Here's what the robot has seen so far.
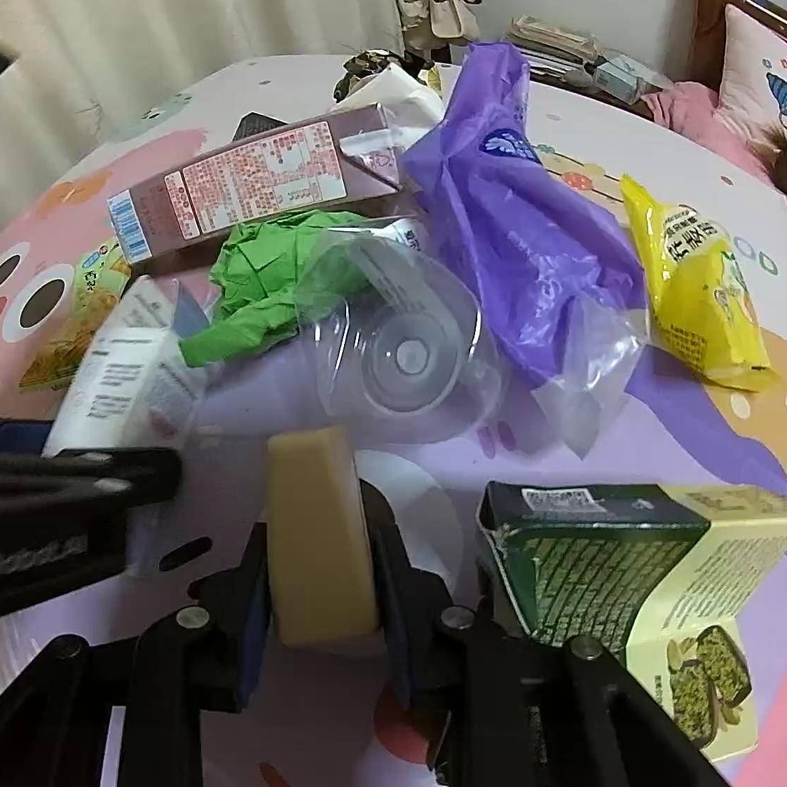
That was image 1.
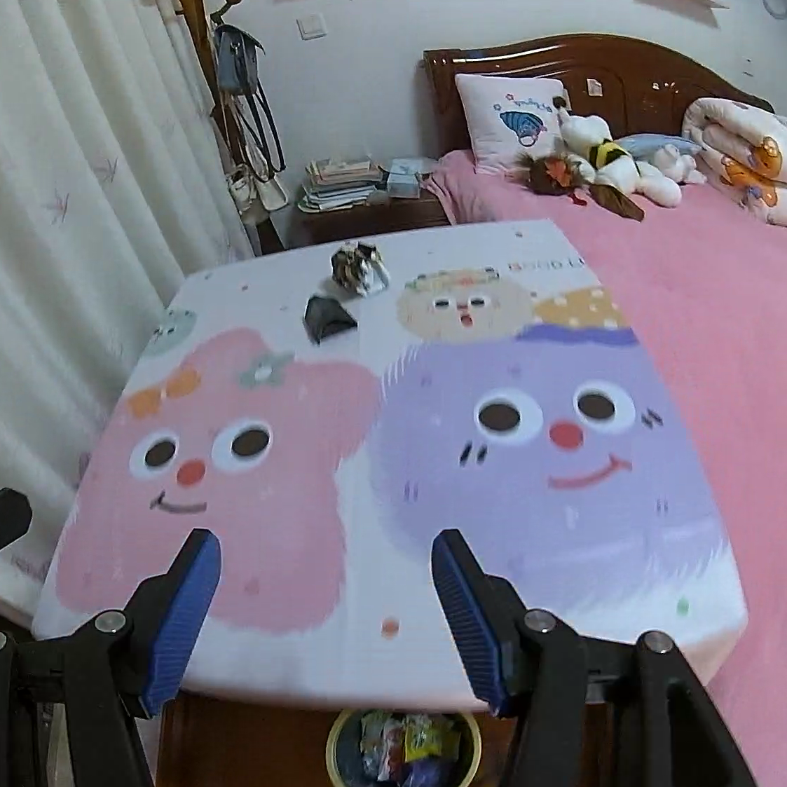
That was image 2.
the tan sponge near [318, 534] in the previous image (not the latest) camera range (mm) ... 101
